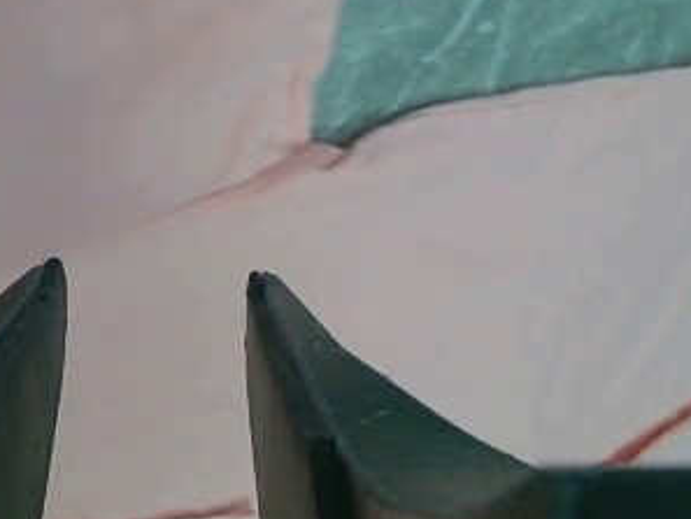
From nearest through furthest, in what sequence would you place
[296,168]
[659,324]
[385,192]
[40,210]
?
[40,210] < [296,168] < [385,192] < [659,324]

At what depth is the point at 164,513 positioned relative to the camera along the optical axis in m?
0.343

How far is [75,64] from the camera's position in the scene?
24.7 cm

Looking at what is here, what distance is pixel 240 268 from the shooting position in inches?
12.61

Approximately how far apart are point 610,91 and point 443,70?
11.3 cm

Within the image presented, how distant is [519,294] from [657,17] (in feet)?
0.462

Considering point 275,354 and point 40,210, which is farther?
point 40,210

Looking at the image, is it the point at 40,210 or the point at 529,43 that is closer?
the point at 40,210

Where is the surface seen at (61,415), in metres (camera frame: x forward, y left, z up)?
(0.293, 0.093, -0.051)

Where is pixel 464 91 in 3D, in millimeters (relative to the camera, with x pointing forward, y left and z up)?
(365, -46, 66)

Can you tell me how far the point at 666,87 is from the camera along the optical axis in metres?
0.458

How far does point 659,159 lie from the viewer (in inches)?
19.02

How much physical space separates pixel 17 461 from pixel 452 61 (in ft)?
0.905

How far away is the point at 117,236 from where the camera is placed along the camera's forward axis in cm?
28.0

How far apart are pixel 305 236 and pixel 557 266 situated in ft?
0.547

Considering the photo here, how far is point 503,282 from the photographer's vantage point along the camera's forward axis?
0.432 meters

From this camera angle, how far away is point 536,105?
0.397 meters

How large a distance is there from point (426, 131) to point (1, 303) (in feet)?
0.844

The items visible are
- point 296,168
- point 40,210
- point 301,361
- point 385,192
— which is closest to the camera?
point 301,361

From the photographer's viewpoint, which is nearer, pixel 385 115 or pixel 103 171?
pixel 103 171

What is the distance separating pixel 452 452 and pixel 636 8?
381mm

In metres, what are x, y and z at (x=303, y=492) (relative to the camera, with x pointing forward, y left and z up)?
(0.079, 0.004, -0.019)

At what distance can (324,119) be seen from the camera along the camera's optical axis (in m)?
0.321
